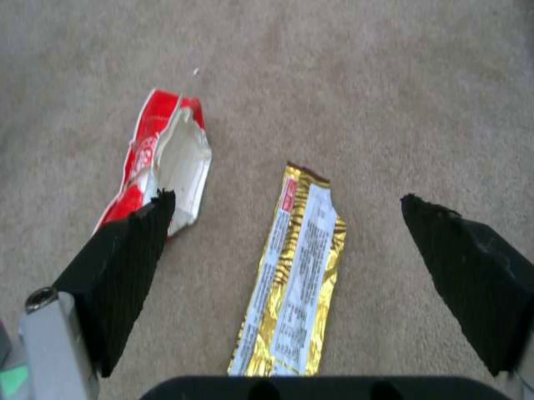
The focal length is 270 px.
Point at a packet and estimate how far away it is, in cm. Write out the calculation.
Pixel: (280, 336)
Opposite edges: (258, 268), (332, 289)
Size in the image = √((332 − 258)² + (289 − 268)²) = 77 px
True size ≈ 7.1 cm
Distance = focal length × true size ÷ size in the image = 270 × 7.1 ÷ 77 = 24.9 cm
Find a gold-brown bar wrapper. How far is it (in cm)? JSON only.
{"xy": [262, 363], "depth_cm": 22.5}
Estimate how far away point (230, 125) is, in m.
0.33
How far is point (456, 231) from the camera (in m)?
0.09
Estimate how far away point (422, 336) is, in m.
0.24
